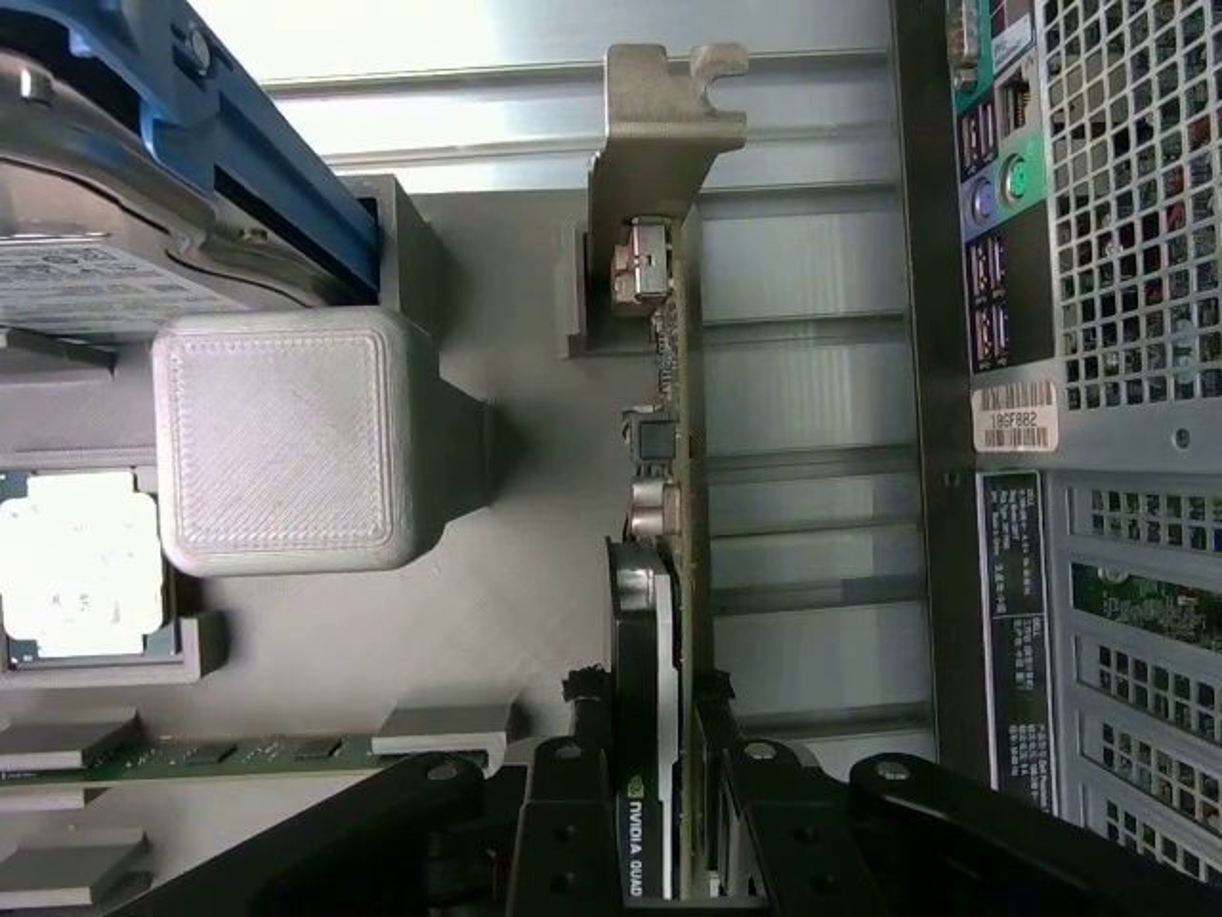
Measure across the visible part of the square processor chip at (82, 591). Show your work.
Real span ≈ 4.9 cm
Edge pixels: (82, 474), (82, 656)
Apparent span = 656 − 474 = 182 px
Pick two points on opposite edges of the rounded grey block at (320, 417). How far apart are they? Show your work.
Real span ≈ 2.8 cm
Edge pixels: (316, 312), (327, 572)
Apparent span = √((327 − 316)² + (572 − 312)²) = 260 px
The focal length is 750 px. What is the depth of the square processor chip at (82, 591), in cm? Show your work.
Distance from the camera = focal length × real span / apparent span = 750 × 4.9 / 182 = 20.2 cm
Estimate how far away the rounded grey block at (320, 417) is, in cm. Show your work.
Distance from the camera = focal length × real span / apparent span = 750 × 2.8 / 260 = 8.1 cm
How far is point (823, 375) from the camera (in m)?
0.23
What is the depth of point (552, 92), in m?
0.22
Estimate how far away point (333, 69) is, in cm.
22.2
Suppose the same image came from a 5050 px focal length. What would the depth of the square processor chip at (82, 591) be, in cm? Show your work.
Distance from the camera = focal length × real span / apparent span = 5050 × 4.9 / 182 = 136.0 cm
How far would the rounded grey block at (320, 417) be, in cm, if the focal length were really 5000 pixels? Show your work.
Distance from the camera = focal length × real span / apparent span = 5000 × 2.8 / 260 = 53.8 cm
